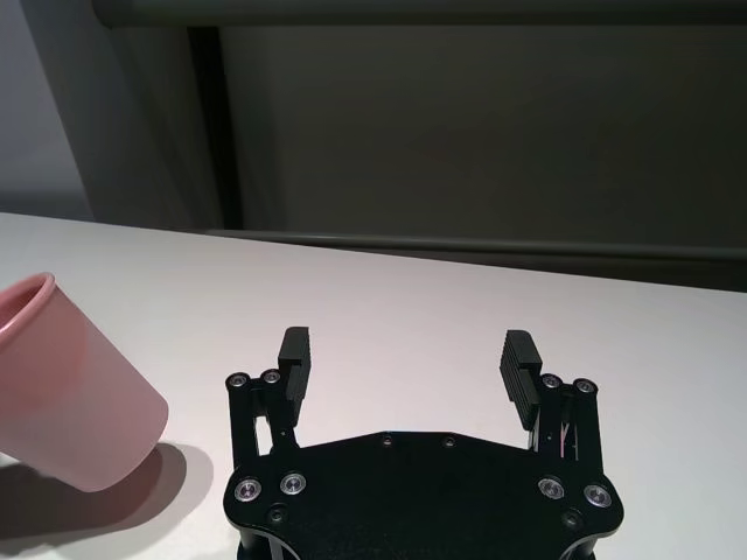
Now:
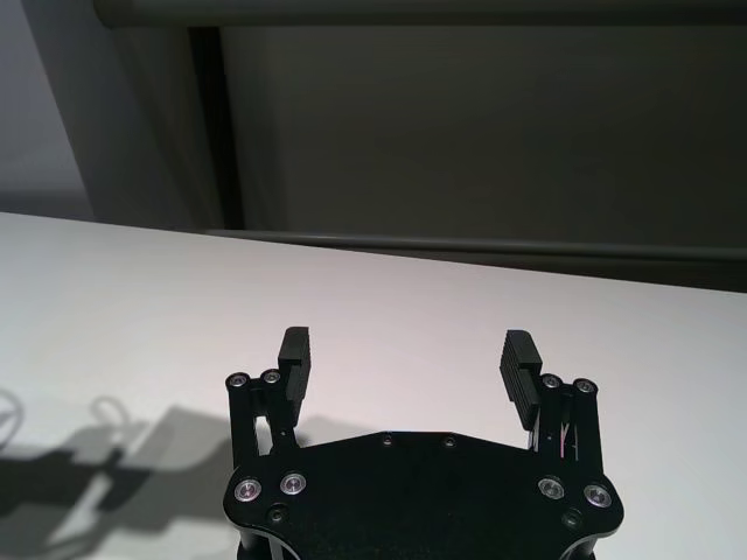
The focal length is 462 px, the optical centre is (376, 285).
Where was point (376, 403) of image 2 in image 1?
[375, 402]
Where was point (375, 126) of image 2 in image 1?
[374, 126]
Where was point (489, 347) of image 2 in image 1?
[489, 347]
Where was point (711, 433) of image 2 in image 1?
[712, 432]
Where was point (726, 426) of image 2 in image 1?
[727, 425]
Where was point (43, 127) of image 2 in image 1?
[42, 127]
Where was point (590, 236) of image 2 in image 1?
[589, 235]
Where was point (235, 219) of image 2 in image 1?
[234, 220]
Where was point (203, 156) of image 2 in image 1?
[203, 157]
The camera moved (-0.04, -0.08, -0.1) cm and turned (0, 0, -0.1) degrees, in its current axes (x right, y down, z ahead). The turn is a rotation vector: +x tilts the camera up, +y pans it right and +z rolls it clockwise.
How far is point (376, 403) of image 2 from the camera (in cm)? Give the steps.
Match in image 1: (375, 402)
Lens distortion: small
Corrected for the turn = (375, 402) rotated by (0, 0, 0.1) degrees = (375, 402)
Shift in x = 375 - 376 = -1 px, too small to triangulate
Depth ≈ 29.8 cm
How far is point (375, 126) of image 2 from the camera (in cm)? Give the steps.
Match in image 1: (374, 126)
Lens distortion: small
Corrected for the turn = (374, 126) rotated by (0, 0, 0.1) degrees = (374, 126)
Shift in x = 374 - 375 = -1 px, too small to triangulate
Depth ≈ 87.5 cm
